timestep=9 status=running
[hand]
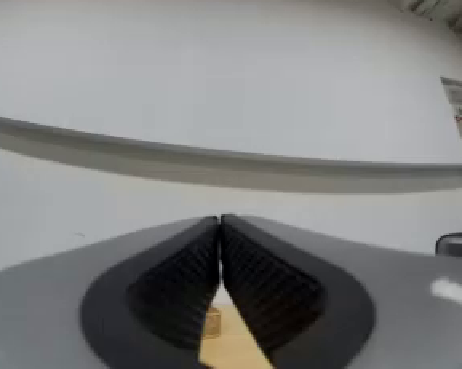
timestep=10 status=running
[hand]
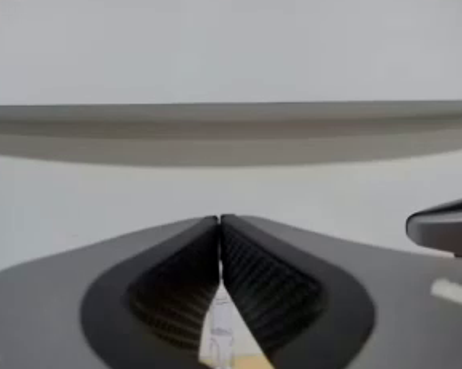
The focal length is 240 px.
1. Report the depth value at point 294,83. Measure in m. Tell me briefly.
0.7 metres, roughly.
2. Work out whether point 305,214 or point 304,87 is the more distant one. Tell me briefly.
Point 305,214 is further away.
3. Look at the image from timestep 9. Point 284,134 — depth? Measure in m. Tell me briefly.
About 1.2 metres.
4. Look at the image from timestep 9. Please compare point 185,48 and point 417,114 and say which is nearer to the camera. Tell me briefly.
Point 185,48 is closest.
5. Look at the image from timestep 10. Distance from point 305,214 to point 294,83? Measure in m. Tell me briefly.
About 0.4 metres apart.
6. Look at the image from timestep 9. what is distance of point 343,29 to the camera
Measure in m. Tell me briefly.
About 1.4 metres.
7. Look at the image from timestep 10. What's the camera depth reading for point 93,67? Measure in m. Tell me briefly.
The camera is 0.6 metres from point 93,67.
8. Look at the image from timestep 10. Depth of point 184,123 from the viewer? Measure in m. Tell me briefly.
The camera is 0.8 metres from point 184,123.
